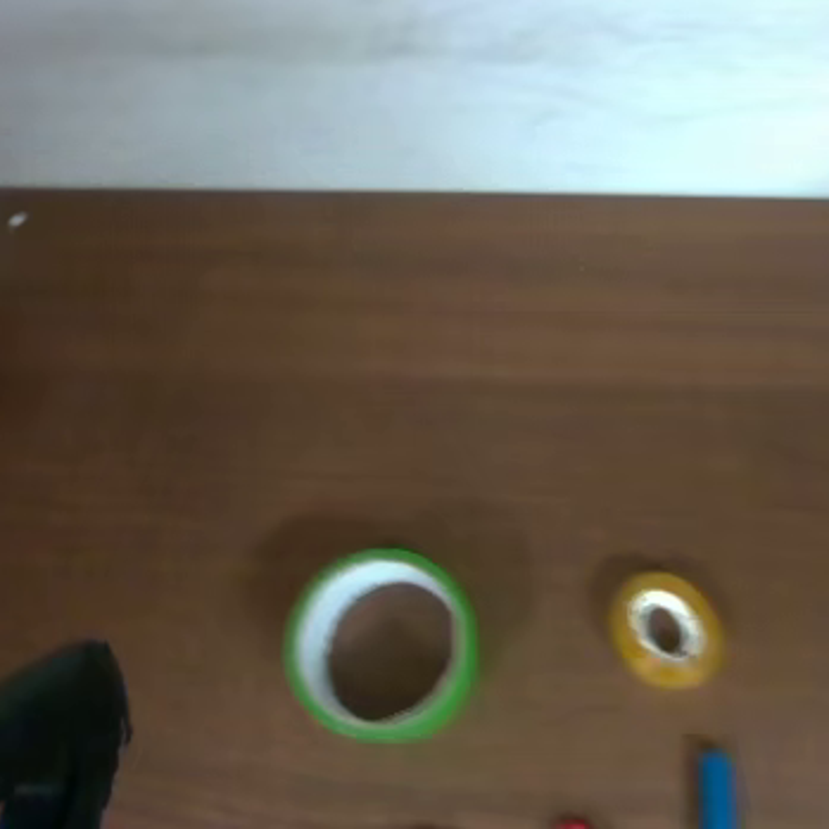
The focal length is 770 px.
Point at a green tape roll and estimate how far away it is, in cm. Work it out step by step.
Pixel: (378, 568)
Edges: (381, 549), (381, 742)
Size in the image = 742 - 549 = 193 px
Physical size ≈ 9.0 cm
Distance from the camera = focal length · physical size / size in the image = 770 · 9.0 / 193 = 35.9 cm
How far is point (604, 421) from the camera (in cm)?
47.4
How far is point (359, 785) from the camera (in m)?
0.391
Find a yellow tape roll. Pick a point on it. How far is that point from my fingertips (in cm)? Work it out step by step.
Where the fingertips would meet: pixel (501, 676), depth ≈ 9.5 cm
Yellow tape roll: pixel (675, 661), depth ≈ 39.7 cm
Ahead = object depth - fingertip depth = 39.7 - 9.5 = 30.2 cm
Right of the fingertips ≈ 8.7 cm
Down from the fingertips ≈ 9.9 cm
Total distance = √(ahead² + right² + down²) = √(30.2² + 8.7² + 9.9²) = 33.0 cm
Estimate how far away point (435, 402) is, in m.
0.485
